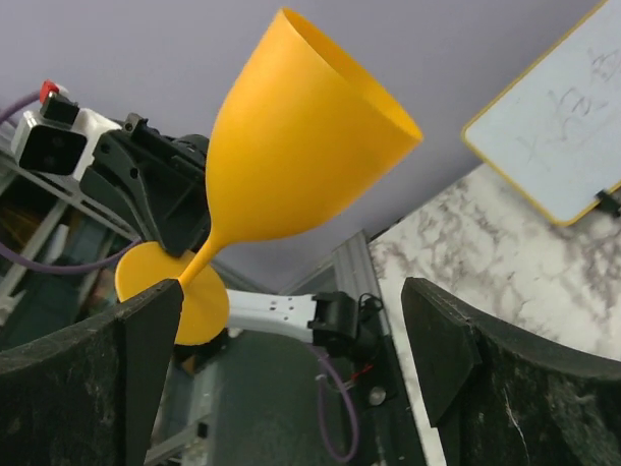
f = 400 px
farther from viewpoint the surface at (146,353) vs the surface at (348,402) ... surface at (348,402)
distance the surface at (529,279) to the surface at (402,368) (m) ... 0.234
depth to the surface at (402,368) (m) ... 0.634
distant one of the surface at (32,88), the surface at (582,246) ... surface at (32,88)
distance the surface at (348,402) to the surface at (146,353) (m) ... 0.583
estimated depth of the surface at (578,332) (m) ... 0.487
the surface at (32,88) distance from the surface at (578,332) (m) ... 0.885
